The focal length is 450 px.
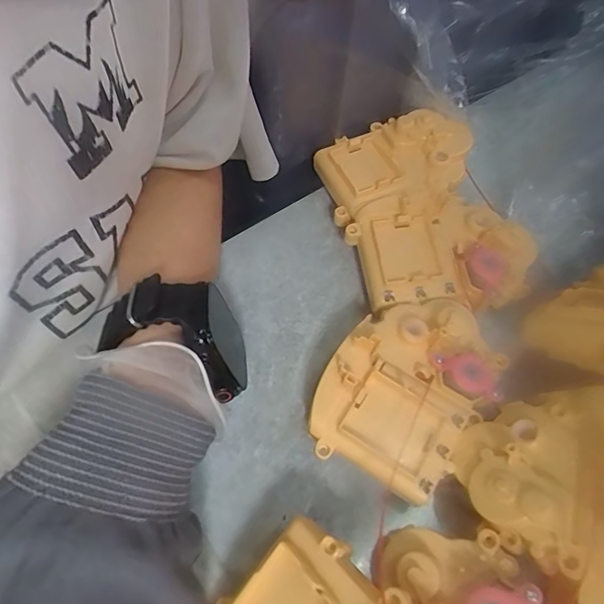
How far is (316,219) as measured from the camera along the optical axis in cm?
30.4

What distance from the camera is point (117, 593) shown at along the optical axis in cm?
13.7

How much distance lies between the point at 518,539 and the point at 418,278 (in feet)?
0.413

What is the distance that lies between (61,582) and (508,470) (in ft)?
0.548

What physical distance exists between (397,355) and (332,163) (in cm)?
13.1

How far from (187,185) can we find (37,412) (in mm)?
142

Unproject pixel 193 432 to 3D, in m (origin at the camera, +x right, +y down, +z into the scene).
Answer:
(-0.042, 0.050, 0.175)

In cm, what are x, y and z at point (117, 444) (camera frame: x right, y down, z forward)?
(-6.3, 4.9, 15.6)

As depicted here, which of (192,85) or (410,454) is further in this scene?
(192,85)

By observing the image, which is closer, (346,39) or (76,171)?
(76,171)

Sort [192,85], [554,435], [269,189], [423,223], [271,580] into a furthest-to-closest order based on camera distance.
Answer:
[269,189]
[423,223]
[192,85]
[554,435]
[271,580]

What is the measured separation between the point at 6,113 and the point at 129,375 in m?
0.098

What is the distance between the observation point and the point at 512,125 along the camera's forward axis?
1.304 ft

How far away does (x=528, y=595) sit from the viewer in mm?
160

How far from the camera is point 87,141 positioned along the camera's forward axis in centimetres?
17.9

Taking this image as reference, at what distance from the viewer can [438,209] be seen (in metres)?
0.263

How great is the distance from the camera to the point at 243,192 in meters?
0.354

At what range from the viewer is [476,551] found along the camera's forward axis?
176 millimetres

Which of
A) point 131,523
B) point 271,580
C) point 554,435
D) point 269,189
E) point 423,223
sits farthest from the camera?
point 269,189

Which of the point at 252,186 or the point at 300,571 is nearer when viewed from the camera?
the point at 300,571

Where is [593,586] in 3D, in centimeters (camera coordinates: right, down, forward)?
(11.1, 10.8, 17.3)

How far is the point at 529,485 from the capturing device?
0.603 ft

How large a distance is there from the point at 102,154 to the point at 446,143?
0.212m
